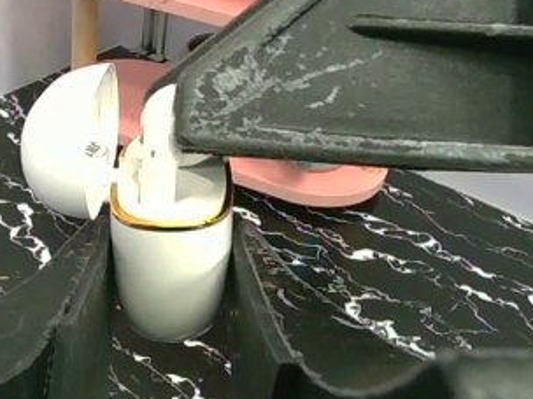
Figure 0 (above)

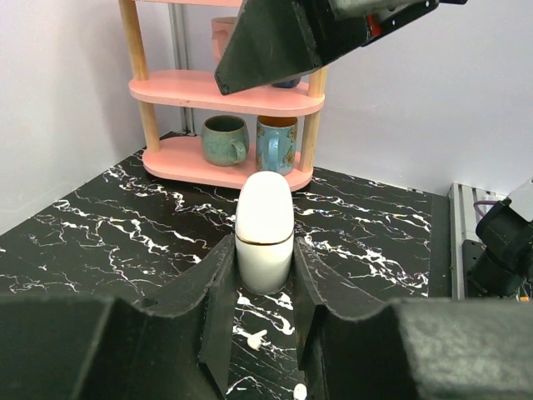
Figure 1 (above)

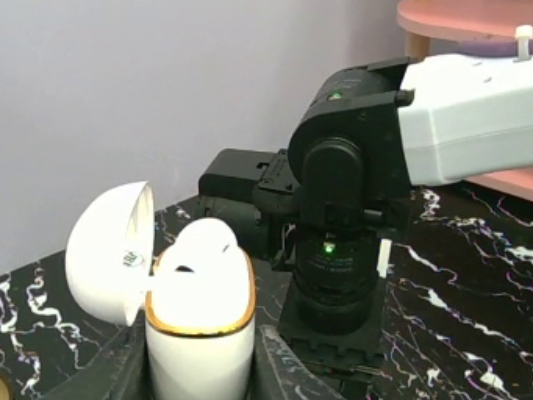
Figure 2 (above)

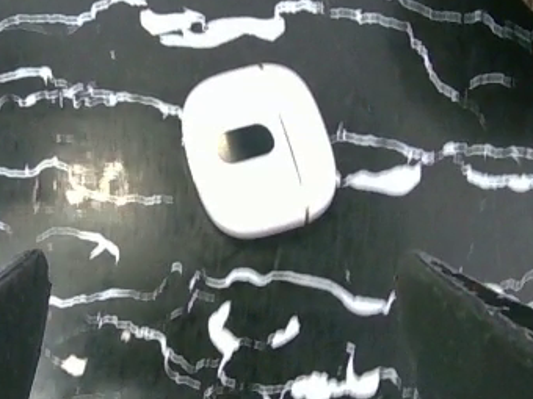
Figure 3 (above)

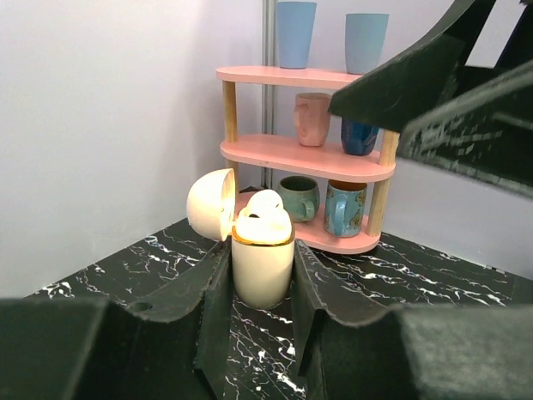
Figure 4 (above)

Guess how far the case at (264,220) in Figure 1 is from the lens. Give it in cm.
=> 11.7 centimeters
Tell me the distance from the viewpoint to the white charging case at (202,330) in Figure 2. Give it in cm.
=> 11.4 centimeters
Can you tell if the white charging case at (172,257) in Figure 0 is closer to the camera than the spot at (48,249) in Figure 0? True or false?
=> true
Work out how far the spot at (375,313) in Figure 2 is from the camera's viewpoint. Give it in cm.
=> 46.0 centimeters
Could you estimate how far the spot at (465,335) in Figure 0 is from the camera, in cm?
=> 63.1 centimeters
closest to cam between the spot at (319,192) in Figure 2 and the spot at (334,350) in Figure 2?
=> the spot at (319,192) in Figure 2
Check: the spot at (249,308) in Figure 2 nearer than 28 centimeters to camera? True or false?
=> true
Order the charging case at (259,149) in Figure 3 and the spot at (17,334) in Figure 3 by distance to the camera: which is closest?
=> the spot at (17,334) in Figure 3
